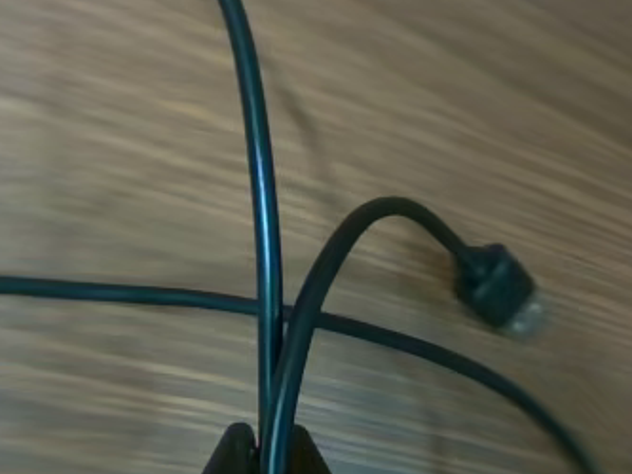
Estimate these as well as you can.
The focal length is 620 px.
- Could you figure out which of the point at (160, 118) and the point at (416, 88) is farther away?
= point at (416, 88)
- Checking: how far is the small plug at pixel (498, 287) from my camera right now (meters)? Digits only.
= 0.159
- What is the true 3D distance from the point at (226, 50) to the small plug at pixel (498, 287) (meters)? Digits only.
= 0.089
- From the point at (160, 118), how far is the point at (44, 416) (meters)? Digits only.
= 0.066
